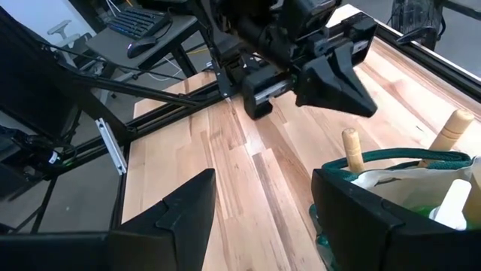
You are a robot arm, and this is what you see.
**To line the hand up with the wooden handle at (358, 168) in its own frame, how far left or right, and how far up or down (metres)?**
Right by 0.111 m, down by 0.070 m

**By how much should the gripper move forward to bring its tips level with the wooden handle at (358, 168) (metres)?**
0.137 m

